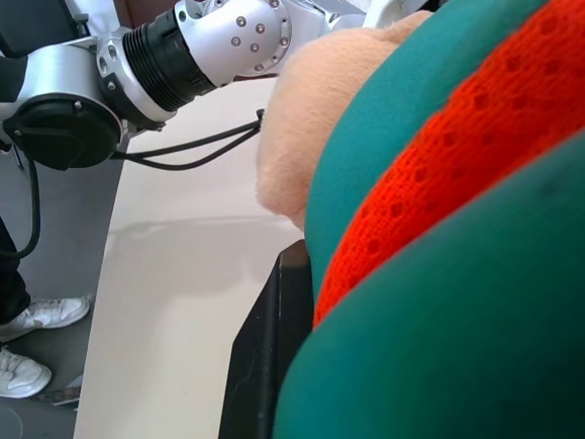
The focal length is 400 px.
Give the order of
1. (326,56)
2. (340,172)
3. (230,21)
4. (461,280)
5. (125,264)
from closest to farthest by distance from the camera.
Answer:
1. (461,280)
2. (340,172)
3. (326,56)
4. (230,21)
5. (125,264)

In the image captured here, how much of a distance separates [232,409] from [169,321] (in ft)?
0.825

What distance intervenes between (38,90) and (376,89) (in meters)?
0.240

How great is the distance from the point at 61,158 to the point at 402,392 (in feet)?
0.898

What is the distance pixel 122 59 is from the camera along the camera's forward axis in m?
0.243

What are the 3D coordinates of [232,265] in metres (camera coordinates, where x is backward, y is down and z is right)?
(-0.333, 0.038, -0.050)

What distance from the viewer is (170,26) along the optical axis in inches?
9.09

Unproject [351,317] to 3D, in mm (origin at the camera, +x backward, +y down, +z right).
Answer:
(-56, 14, 8)

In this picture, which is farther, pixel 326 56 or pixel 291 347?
pixel 326 56

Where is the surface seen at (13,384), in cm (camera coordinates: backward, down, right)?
(-95.9, 39.9, -67.3)

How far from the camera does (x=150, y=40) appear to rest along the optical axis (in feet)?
0.772

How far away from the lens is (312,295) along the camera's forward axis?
0.231ft

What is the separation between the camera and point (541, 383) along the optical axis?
0.163ft

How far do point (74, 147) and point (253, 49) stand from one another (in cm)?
13.1

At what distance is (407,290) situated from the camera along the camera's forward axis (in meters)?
0.051

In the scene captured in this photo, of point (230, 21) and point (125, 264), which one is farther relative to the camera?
point (125, 264)

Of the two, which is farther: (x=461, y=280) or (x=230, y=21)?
(x=230, y=21)

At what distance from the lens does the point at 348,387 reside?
55 mm

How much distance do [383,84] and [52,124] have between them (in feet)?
0.788

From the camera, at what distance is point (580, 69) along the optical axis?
2.01 inches

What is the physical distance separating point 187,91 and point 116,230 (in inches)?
6.84

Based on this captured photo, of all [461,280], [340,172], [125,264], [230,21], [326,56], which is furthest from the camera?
[125,264]

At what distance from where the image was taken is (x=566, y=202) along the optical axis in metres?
0.045
